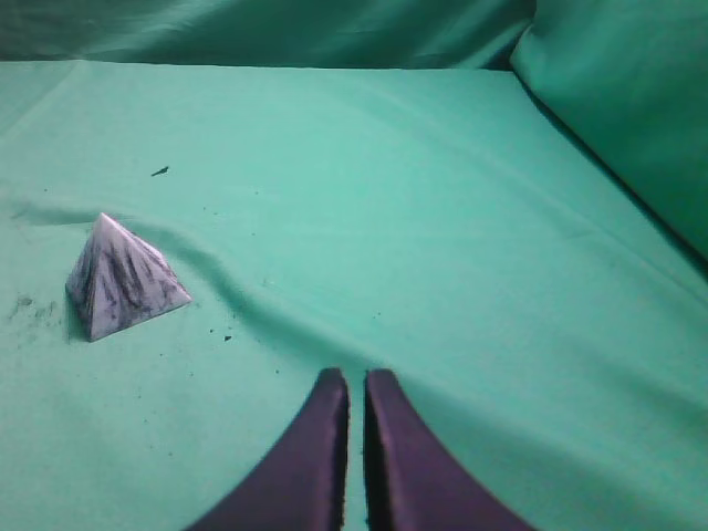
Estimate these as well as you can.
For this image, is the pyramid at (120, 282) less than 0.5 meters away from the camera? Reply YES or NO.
YES.
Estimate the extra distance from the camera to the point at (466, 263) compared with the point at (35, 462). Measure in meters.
0.116 meters.
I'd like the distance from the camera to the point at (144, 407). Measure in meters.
0.278 meters.
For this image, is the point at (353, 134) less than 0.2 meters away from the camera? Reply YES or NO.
NO.
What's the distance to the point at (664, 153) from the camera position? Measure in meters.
0.397 meters.
